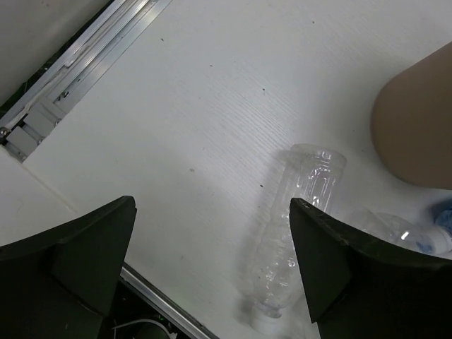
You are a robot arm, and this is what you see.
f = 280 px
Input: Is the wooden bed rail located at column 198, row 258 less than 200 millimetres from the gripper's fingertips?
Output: Not in the image.
